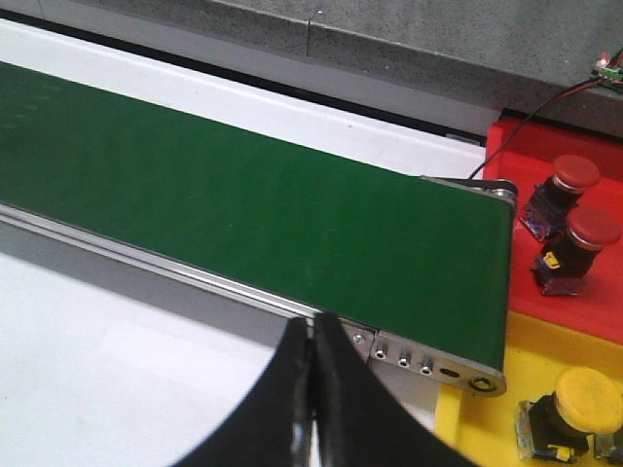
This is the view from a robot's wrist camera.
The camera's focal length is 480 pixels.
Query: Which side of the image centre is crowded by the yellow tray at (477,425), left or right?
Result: Right.
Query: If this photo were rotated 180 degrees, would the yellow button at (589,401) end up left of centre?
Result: Yes.
